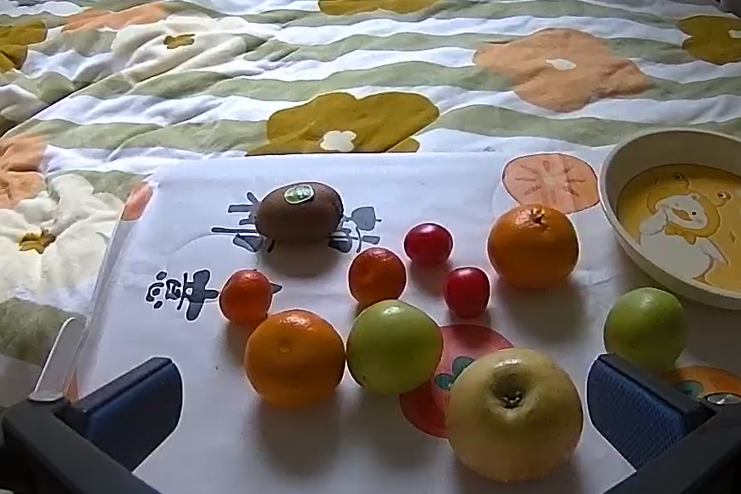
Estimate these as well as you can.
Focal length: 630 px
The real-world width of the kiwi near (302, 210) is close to 4.4 centimeters.
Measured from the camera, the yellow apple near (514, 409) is 29.8 centimeters away.
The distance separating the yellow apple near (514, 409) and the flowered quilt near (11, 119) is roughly 107.8 centimeters.
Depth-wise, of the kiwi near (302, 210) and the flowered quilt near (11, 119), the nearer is the kiwi.
